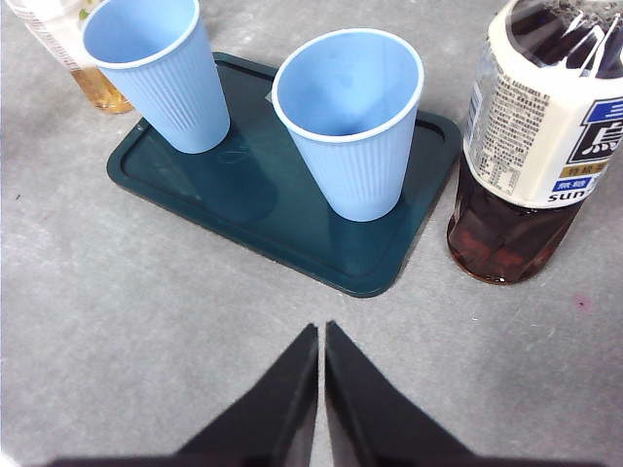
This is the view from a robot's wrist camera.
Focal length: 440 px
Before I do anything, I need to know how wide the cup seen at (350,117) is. About 0.079 m.
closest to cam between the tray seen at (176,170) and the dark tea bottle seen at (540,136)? The dark tea bottle is closer to the camera.
